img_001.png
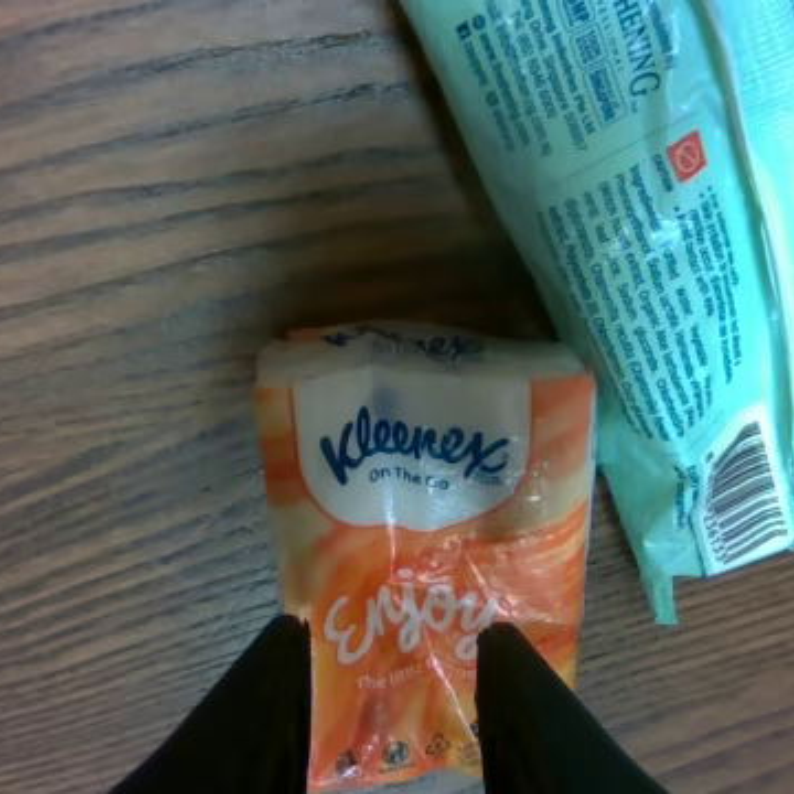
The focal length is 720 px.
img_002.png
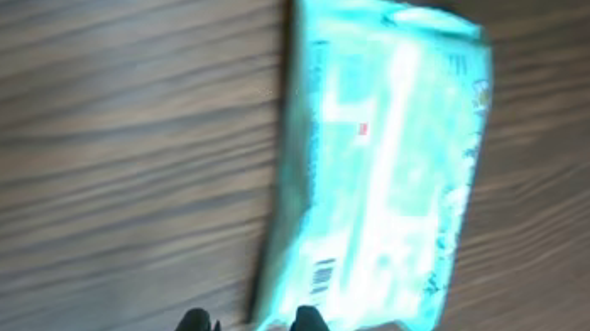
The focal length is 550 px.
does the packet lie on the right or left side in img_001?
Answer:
right
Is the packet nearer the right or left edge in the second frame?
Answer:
right
